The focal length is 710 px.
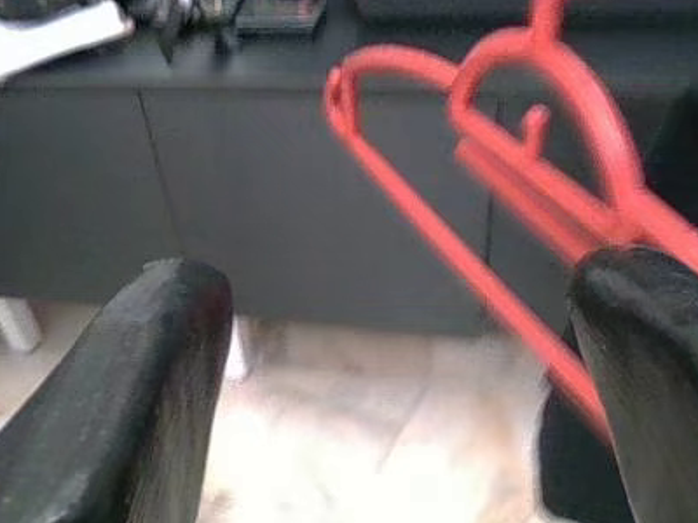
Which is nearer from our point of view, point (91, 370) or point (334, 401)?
point (91, 370)

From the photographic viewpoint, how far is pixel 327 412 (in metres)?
1.102

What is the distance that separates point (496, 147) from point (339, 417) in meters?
0.924

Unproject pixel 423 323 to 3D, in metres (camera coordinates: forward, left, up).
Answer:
(0.846, -0.089, -0.074)

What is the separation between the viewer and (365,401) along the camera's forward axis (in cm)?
111.3

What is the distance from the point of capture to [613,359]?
8.7cm

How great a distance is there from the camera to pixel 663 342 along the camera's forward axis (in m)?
0.075

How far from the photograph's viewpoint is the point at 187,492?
78 millimetres

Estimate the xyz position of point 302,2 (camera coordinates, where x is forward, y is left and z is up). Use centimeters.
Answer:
(84.4, 5.6, 31.3)

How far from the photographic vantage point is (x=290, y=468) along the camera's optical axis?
1.021 m

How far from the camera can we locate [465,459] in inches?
39.91

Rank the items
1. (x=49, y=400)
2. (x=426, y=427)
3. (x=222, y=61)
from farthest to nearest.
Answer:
(x=426, y=427) → (x=222, y=61) → (x=49, y=400)

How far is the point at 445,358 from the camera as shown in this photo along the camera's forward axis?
3.869ft

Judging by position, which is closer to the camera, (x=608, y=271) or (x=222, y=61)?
(x=608, y=271)

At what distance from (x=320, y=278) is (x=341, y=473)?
32.8 centimetres

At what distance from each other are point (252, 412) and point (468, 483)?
13.83 inches

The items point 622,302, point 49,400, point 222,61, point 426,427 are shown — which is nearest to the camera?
point 49,400

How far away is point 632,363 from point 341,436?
100.9cm

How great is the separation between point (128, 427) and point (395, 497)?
3.163 ft

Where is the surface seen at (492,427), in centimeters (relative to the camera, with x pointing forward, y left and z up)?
(105.6, -21.6, -25.0)

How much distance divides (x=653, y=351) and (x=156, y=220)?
32.24 inches

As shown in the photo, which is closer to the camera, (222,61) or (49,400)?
(49,400)

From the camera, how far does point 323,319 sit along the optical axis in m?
0.877
